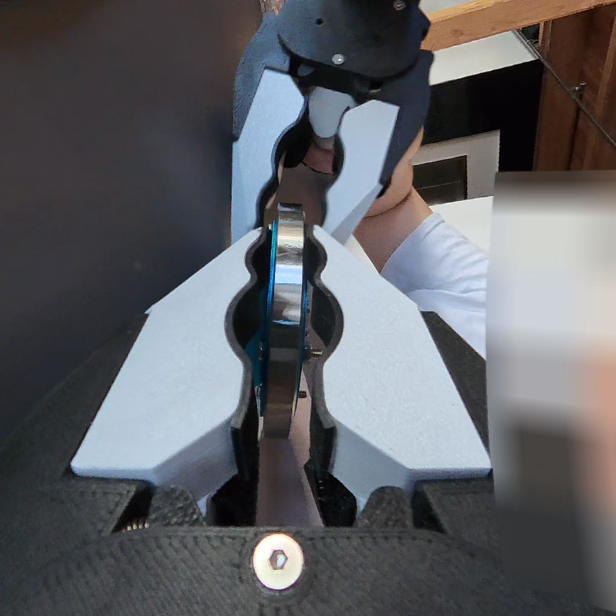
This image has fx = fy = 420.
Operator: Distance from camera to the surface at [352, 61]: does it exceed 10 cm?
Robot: yes
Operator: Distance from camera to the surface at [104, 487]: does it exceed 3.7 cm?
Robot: yes
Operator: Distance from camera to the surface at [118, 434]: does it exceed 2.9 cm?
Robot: yes
